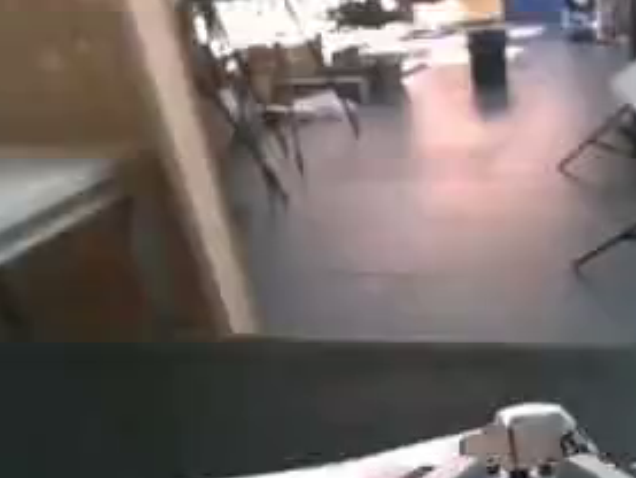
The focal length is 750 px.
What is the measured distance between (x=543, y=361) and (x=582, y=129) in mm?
3686

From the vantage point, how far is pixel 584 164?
130.20 inches

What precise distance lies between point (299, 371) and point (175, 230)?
75.2 centimetres

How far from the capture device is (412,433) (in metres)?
0.400

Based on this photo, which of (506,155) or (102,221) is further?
(506,155)

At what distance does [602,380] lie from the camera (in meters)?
0.404

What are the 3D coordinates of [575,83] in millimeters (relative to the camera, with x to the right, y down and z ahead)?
(1719, -1044, 4821)

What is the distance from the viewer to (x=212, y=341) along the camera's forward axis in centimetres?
54.8

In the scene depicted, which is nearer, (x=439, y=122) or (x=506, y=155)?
(x=506, y=155)

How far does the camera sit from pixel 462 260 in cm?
261.1

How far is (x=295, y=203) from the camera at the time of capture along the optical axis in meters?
3.563

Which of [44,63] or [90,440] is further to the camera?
[44,63]

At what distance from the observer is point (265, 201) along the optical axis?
3.634 meters

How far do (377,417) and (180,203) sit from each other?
0.736 meters

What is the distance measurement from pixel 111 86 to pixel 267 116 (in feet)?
11.647

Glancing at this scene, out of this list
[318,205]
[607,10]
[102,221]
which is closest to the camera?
[102,221]

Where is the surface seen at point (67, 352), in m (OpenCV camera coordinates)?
(-0.175, 0.082, 0.582)

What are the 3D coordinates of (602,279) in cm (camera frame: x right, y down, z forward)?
(89.6, 12.6, 224.5)

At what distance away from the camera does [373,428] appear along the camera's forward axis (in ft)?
1.343

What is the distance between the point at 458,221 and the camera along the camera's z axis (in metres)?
2.971

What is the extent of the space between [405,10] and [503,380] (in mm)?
6063

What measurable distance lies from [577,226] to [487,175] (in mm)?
798

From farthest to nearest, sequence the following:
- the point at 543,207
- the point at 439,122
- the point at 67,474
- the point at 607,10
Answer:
the point at 607,10
the point at 439,122
the point at 543,207
the point at 67,474
